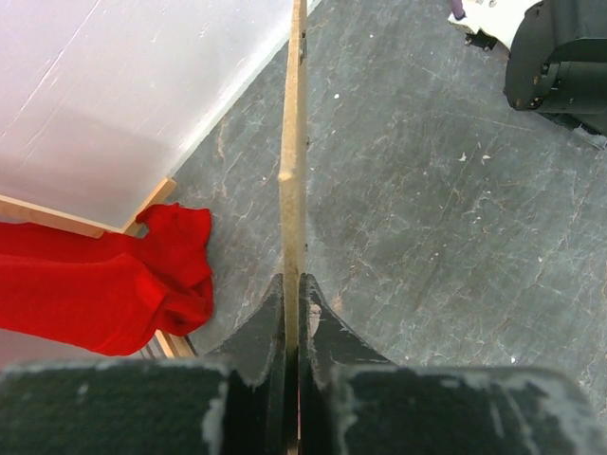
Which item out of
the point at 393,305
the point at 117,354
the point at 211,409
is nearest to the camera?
the point at 211,409

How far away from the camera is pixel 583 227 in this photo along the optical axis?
41.0 cm

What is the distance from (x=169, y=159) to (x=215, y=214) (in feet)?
0.480

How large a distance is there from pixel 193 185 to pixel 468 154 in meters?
0.422

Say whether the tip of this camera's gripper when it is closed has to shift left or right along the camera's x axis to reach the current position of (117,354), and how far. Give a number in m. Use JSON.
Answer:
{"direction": "left", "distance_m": 0.152}

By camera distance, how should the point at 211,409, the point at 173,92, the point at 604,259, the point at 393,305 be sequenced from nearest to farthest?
the point at 211,409 < the point at 604,259 < the point at 393,305 < the point at 173,92

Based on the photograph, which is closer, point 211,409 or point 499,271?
point 211,409

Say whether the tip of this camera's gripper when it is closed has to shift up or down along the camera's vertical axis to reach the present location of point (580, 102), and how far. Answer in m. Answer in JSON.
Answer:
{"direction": "up", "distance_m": 0.090}

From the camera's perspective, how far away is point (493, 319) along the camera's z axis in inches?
16.88

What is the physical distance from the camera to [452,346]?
44.1 centimetres

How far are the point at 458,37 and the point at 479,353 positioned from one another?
38.3 centimetres

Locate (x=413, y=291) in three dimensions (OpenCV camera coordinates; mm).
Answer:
(126, 74, 473)

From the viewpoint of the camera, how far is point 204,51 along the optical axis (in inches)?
24.16

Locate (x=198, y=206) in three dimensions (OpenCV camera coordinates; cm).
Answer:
(-16.9, -3.4, 65.7)

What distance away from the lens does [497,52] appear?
0.492m

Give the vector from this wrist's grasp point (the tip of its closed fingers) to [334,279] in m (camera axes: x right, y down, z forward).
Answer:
(0.042, 0.047, 0.373)

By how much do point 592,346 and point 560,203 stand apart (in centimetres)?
14.3

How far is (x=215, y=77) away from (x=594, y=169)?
52.7 centimetres

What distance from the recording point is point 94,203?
0.671 m

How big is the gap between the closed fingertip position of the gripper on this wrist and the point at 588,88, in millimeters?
199

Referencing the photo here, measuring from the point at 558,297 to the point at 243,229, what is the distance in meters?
0.402

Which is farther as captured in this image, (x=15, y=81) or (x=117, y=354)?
(x=15, y=81)

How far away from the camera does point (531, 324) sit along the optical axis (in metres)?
0.412

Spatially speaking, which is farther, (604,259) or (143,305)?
(604,259)

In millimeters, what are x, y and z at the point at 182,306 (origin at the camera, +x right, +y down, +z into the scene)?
(-144, 94, 483)

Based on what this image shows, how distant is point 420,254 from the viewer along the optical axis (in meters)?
0.479

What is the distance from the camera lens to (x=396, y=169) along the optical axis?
516 millimetres
